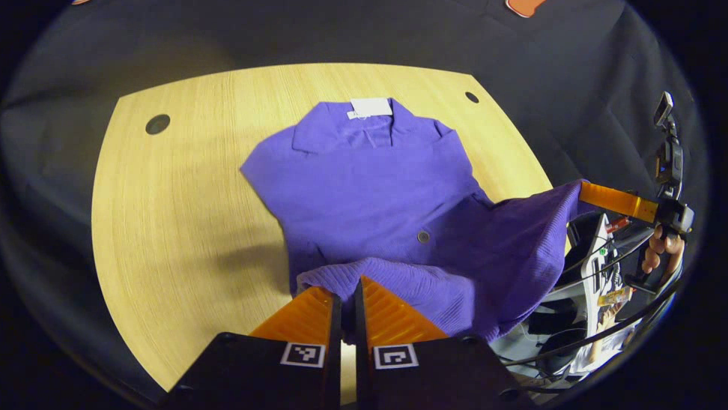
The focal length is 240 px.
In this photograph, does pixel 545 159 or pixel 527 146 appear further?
pixel 545 159

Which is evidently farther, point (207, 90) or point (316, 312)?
point (207, 90)

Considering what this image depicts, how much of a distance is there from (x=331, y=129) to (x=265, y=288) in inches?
13.04

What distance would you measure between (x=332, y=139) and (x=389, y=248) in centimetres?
24.0

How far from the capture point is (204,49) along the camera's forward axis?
29.8 centimetres

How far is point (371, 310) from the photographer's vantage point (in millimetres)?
109

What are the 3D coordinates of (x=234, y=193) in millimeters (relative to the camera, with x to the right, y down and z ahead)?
(-200, -17, 333)

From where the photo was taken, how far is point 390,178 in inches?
16.31

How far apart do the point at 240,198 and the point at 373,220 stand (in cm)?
21.1

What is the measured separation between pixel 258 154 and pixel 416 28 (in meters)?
0.486

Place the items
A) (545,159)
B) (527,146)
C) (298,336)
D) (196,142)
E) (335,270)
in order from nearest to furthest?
1. (298,336)
2. (335,270)
3. (196,142)
4. (527,146)
5. (545,159)

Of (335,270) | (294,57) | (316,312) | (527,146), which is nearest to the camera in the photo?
(316,312)

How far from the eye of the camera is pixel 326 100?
0.466 meters

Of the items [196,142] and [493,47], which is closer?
[196,142]

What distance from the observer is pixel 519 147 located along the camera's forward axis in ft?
2.051

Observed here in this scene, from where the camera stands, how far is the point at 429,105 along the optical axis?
0.563 meters

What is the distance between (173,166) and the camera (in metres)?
0.314

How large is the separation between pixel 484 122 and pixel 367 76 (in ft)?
1.228

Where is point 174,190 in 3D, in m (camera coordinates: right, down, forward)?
(-0.308, -0.020, 0.302)

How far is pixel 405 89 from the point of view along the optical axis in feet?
1.835

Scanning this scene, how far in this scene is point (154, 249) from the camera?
0.832 feet

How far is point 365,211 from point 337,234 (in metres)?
0.062

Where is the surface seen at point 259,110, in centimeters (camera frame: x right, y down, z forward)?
(-20.8, -21.1, 41.0)
